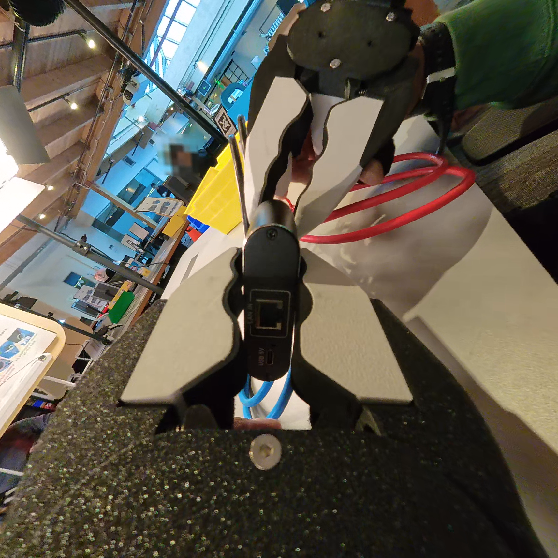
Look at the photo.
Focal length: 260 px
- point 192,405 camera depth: 6.4cm
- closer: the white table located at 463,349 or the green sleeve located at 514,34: The white table
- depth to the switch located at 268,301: 10.8cm
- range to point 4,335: 47.9cm
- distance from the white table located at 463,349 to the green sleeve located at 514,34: 23.9cm
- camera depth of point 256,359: 11.7cm
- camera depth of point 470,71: 21.2cm
